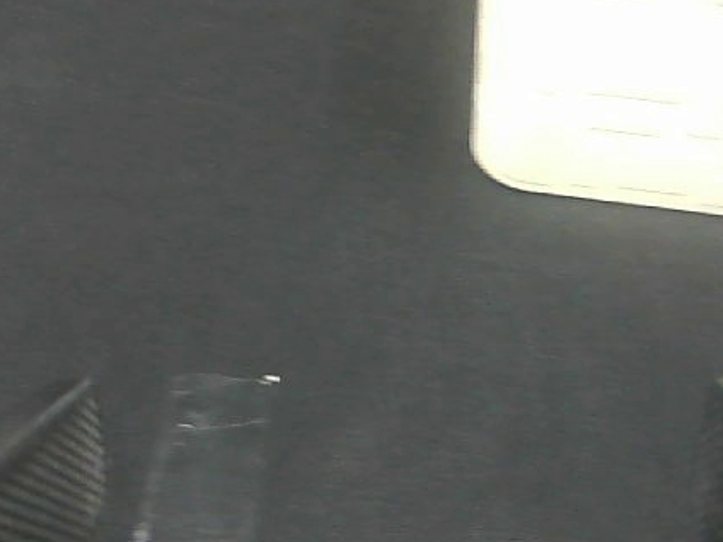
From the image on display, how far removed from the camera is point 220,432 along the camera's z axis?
14.54 inches

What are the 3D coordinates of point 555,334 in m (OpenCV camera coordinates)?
(0.093, 0.031, 0.407)

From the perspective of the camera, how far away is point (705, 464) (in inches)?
4.65

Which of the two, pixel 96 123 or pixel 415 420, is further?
pixel 96 123

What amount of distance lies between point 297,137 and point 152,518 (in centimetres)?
22.0

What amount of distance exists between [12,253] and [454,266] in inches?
8.39

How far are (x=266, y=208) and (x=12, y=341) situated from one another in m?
0.13

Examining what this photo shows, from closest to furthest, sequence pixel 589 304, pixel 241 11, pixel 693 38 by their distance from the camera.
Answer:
pixel 693 38 → pixel 589 304 → pixel 241 11

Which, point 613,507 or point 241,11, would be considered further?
point 241,11

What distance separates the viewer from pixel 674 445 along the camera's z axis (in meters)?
0.38

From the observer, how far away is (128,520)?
1.135 feet

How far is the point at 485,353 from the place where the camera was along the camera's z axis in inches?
15.70

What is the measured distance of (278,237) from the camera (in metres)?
0.43

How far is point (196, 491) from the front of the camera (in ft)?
1.16

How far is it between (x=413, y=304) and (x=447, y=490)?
0.09 m

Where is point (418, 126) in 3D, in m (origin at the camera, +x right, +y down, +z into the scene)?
(0.033, -0.083, 0.487)

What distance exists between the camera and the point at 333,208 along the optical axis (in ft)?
1.47

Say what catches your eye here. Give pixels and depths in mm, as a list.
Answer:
- white bin (693, 63): 367 mm
